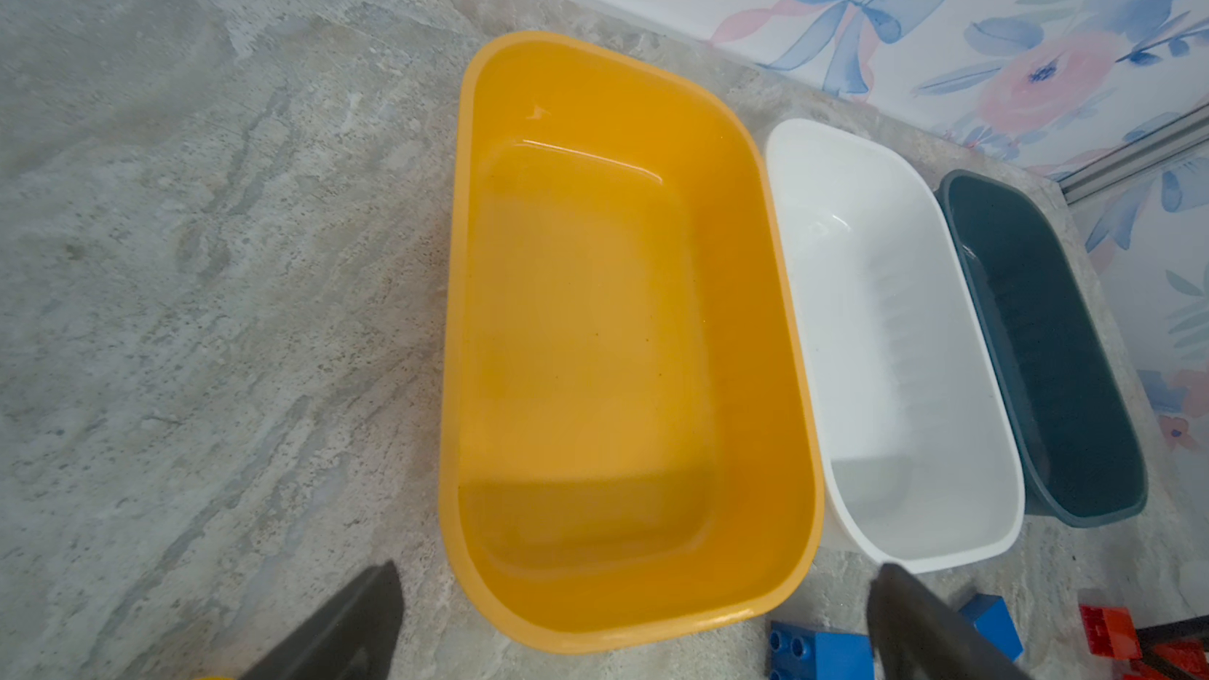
Range to the blue lego at [987, 613]? No need to be exact. Reply in plain English.
The distance between the lens and the blue lego at [987, 613] is 12 inches.
Now find how far the blue lego at [987, 613] is from the yellow tub at [632, 494]. No need to be exact. Reply in plain English.
In the real scene, the yellow tub at [632, 494] and the blue lego at [987, 613] are separated by 10 inches, point to point.
Tell me how far into the scene the yellow tub at [632, 494] sits, measured from the camera. No need to be exact. Reply in plain English.
The range from the camera to the yellow tub at [632, 494] is 10 inches.
